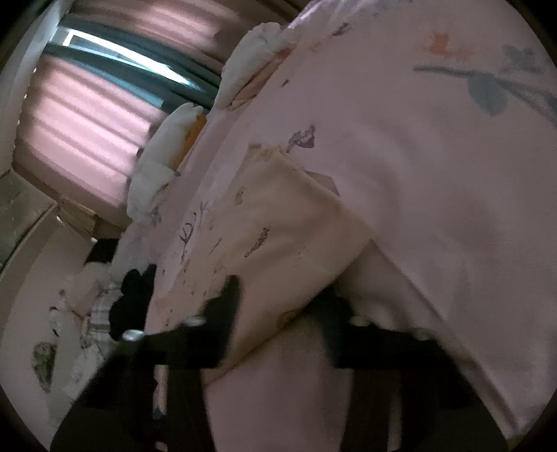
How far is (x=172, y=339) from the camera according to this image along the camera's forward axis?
0.213 ft

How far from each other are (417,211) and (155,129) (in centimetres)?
153.3

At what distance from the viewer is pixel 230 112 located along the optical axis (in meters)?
0.53

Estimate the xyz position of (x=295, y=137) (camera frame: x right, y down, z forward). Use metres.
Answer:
(0.020, -0.105, 0.226)

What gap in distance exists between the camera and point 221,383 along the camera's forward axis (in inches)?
5.96

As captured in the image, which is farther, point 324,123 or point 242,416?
point 324,123

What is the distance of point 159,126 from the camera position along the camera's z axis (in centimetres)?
114.6

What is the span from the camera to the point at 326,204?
0.13 m

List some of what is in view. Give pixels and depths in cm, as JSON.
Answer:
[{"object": "piles", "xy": [157, 156], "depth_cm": 67.2}]

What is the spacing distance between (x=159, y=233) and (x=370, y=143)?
0.81 m

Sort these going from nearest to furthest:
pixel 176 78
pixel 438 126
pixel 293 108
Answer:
pixel 438 126 < pixel 293 108 < pixel 176 78

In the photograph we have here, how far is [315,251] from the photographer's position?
12.1 cm

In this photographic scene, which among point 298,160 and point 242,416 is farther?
point 298,160

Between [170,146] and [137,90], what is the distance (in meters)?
0.84

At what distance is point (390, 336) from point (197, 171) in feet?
2.15

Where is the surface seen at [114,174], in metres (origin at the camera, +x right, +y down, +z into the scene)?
(-1.194, -0.424, 1.205)

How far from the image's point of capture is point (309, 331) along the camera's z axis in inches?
4.50

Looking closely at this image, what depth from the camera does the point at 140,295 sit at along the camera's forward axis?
2.031 feet
